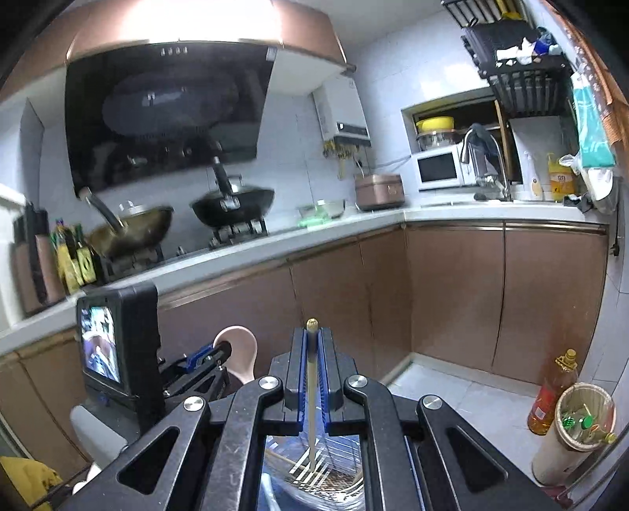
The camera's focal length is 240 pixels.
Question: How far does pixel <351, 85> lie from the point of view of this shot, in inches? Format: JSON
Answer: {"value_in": 51.3}

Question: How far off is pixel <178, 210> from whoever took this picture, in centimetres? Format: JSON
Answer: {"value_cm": 95.5}

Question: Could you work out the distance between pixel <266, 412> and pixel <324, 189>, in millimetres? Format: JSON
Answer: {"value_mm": 1480}

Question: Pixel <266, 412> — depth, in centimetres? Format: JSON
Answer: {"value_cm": 6.8}

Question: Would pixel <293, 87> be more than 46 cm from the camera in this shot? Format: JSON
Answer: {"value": true}

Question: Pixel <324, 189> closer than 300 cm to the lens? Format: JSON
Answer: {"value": true}

